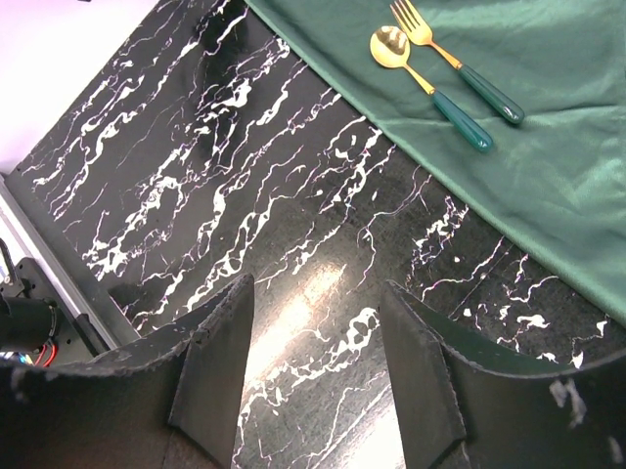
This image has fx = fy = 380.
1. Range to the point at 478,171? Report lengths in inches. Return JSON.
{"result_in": 14.3}
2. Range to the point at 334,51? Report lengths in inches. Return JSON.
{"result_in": 17.6}
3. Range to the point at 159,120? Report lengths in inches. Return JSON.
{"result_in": 19.9}
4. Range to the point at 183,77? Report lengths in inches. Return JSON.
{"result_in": 20.1}
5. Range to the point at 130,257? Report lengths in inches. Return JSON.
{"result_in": 18.4}
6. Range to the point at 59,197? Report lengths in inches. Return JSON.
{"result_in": 20.8}
